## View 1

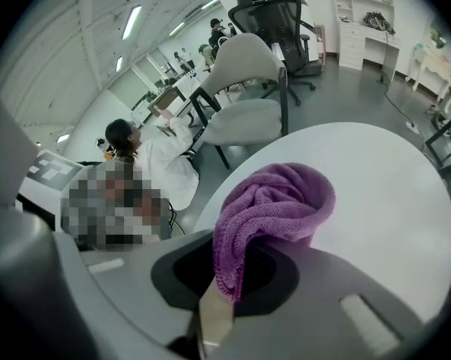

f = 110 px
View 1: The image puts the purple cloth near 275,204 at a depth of 8.3 cm.
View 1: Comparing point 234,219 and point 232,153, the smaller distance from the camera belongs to point 234,219.
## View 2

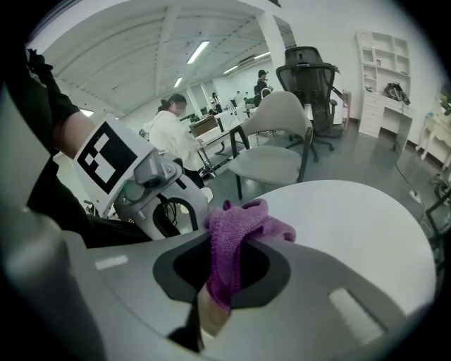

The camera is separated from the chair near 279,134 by 180.5 cm.
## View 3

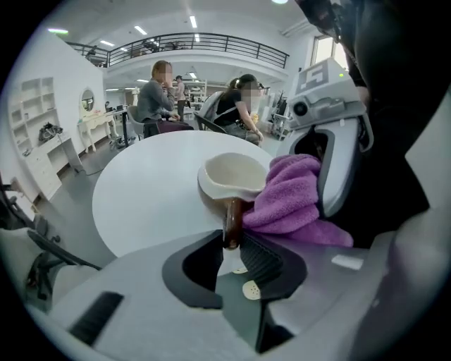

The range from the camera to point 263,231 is 7.1 cm.
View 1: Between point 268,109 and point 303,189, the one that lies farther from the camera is point 268,109.
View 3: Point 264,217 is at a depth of 6.8 cm.
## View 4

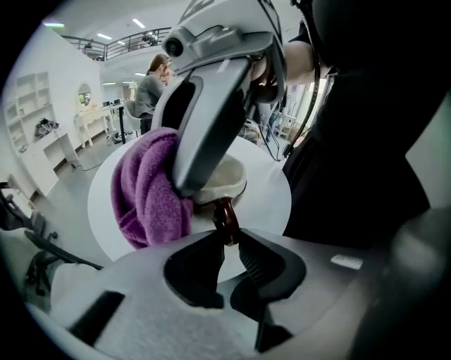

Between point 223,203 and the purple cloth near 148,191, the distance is 6.3 cm.
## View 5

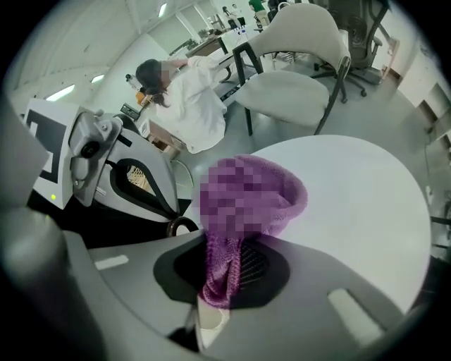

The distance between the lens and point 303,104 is 34.0 cm.
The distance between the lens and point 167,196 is 11.6 cm.
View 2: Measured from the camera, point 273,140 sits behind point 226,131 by 43.9 cm.
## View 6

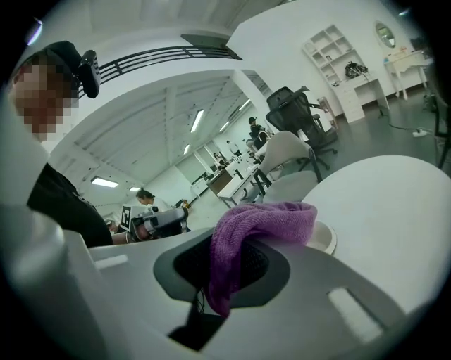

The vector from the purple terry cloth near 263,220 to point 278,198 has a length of 80.1 cm.
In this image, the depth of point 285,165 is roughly 203.5 cm.
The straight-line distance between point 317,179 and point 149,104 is 286.3 cm.
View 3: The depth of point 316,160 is 6.6 cm.
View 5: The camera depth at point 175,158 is 130.5 cm.
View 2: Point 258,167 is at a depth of 62.2 cm.
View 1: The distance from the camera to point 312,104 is 87.3 cm.
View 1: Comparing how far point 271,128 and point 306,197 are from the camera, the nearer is point 306,197.
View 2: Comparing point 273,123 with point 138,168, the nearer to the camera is point 138,168.
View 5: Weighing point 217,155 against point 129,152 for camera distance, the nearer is point 129,152.
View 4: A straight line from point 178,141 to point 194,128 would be 1.8 cm long.
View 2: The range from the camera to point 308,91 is 67.5 cm.
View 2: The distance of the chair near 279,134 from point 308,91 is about 115.1 cm.
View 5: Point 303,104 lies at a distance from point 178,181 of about 127.5 cm.
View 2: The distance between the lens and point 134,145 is 7.9 cm.
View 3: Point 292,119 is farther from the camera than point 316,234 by 6.3 cm.
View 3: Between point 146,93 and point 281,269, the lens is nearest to point 281,269.
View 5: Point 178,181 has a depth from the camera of 118.7 cm.
